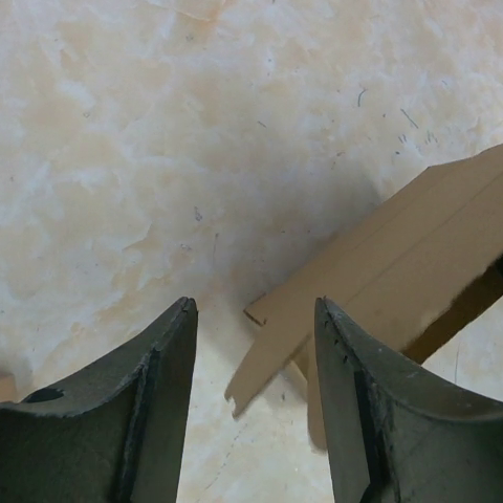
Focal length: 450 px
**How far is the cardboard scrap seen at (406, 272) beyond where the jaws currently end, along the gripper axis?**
It's 0.046m.

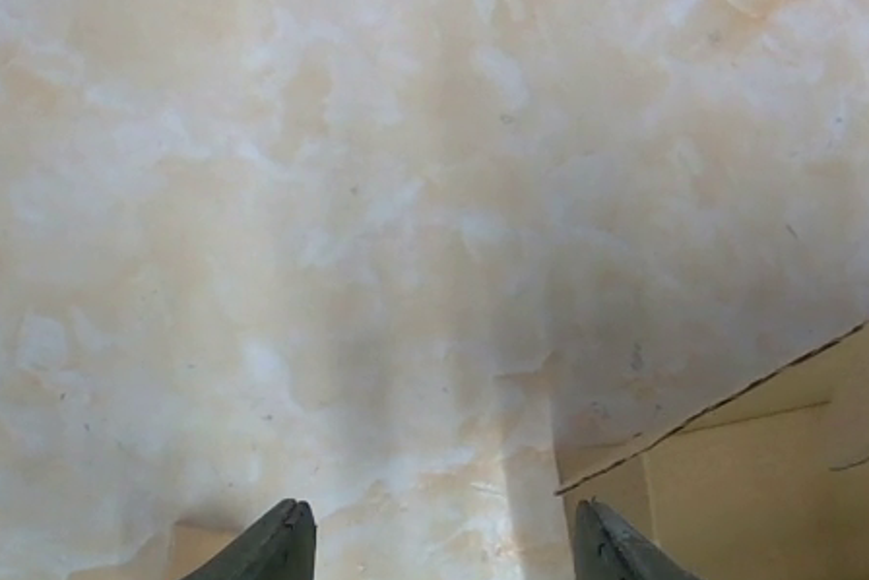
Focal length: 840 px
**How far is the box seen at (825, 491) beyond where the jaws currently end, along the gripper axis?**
It's 0.111m.

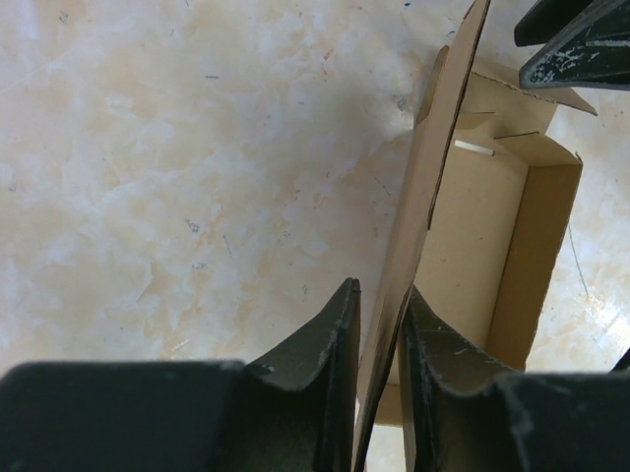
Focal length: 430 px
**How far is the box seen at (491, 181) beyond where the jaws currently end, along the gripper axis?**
It's 0.135m.

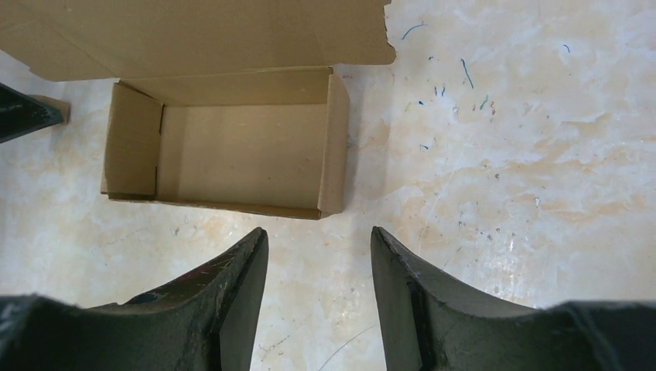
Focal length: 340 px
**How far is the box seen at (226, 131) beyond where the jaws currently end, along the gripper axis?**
It's 0.145m.

